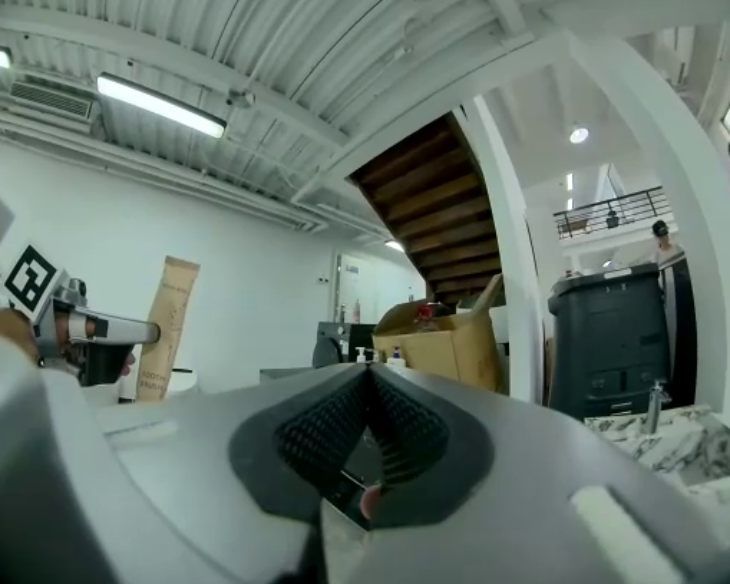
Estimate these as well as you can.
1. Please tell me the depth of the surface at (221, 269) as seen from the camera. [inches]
About 95.7 in
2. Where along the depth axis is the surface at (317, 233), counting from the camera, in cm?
About 340.7 cm
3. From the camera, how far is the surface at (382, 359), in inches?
About 45.2 in
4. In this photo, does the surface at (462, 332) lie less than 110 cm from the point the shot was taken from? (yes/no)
Yes
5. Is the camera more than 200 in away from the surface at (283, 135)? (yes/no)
No
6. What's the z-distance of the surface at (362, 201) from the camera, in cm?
About 259.3 cm
